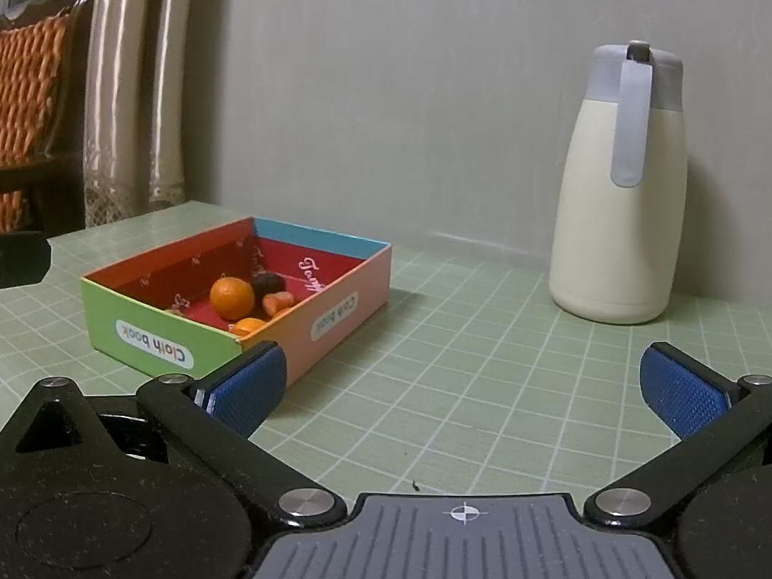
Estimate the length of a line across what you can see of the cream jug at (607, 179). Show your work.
Real size ≈ 12.4 cm
Endpoints: (562, 173), (686, 191)
Size in pixels = √((686 − 562)² + (191 − 173)²) = 125 px
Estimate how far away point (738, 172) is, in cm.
58.6
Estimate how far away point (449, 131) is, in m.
0.706
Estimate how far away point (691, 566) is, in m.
0.044
